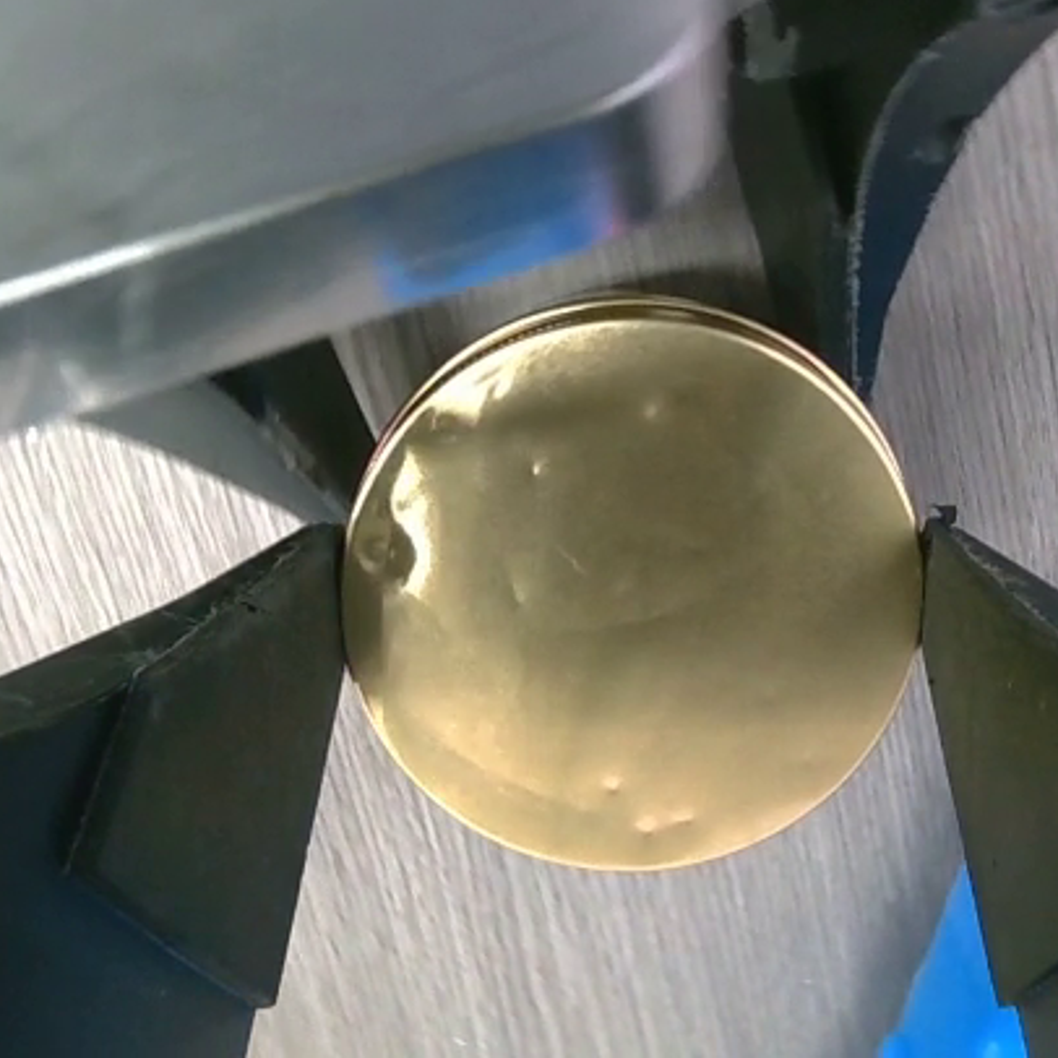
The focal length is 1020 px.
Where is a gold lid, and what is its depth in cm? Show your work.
Pixel: (634, 582)
Edge pixels: (345, 582), (918, 582)
Size in the image = 918 - 345 = 573 px
Real size ≈ 7.9 cm
Distance = focal length × real size / size in the image = 1020 × 7.9 / 573 = 14.1 cm
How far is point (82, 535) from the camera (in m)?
0.21
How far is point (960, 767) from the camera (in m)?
0.13
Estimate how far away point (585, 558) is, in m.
0.14
